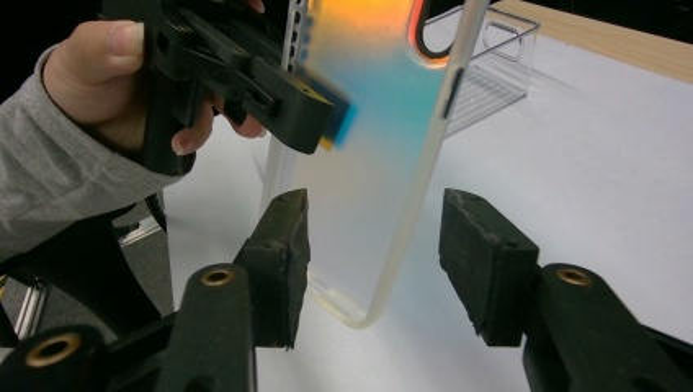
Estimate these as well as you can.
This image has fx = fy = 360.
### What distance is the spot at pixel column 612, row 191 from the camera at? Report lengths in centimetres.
27

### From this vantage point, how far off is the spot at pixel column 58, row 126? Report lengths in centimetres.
20

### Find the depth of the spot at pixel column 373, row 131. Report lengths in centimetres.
13

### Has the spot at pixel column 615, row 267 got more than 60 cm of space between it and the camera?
no

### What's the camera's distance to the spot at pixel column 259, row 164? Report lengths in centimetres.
40

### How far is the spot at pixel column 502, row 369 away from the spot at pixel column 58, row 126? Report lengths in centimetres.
29

